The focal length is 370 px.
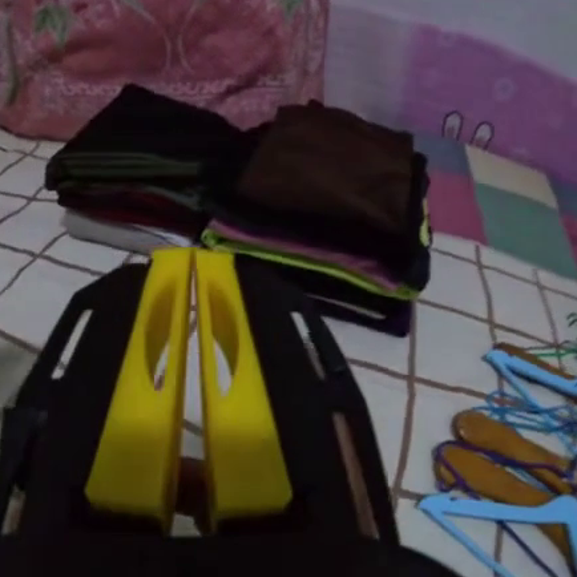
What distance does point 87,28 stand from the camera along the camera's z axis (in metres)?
1.060

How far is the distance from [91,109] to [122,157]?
27.76 inches

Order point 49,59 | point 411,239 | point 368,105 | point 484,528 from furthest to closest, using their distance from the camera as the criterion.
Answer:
point 368,105, point 49,59, point 411,239, point 484,528

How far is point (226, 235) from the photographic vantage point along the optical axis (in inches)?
32.33

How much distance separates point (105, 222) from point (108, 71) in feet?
2.385

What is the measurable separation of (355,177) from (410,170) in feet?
0.596

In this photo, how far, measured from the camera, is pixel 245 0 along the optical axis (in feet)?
3.479

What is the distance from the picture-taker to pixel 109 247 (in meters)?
0.963

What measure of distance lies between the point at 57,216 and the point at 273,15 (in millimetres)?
1031

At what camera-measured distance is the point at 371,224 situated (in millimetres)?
813

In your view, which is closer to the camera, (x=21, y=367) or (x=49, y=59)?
(x=21, y=367)

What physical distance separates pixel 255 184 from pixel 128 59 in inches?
33.62

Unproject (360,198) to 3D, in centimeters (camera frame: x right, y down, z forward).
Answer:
(16.8, -20.1, 84.1)

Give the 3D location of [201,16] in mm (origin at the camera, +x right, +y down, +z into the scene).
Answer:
(-247, -940, 1072)

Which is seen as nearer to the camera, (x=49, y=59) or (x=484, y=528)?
(x=484, y=528)

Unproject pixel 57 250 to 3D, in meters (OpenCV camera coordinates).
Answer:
(-0.651, -0.116, 0.922)

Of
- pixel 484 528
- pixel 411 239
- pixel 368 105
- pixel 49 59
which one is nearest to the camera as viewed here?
pixel 484 528

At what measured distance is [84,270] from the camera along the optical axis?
0.877 metres

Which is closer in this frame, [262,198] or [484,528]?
[484,528]

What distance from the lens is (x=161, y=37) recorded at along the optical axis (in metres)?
1.114

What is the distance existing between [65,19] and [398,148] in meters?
1.285

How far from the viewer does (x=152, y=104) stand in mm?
1073

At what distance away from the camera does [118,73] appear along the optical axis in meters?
1.198
